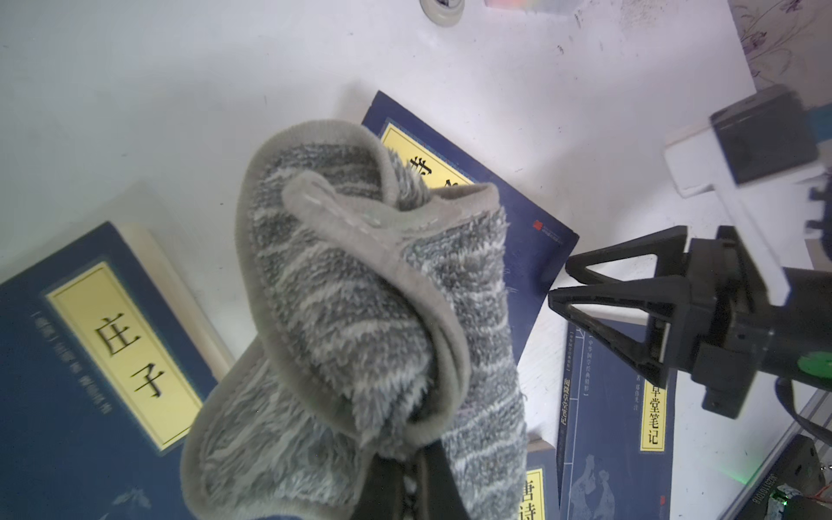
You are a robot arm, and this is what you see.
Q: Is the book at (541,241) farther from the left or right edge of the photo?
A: left
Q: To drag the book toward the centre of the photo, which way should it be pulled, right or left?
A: left
